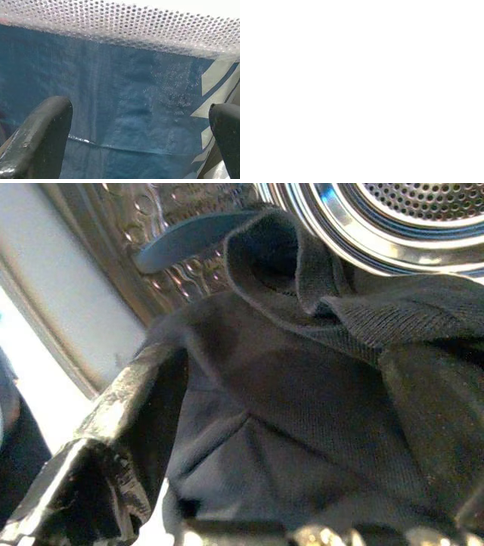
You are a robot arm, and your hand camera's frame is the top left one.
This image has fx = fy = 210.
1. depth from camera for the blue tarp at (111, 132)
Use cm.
38.6 cm.
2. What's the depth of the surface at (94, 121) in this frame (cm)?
37.8 cm.
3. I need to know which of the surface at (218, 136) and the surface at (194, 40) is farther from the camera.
The surface at (194, 40).
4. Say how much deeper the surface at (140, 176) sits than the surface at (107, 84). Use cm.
8.0 cm.
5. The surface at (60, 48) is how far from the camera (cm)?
32.6 cm.
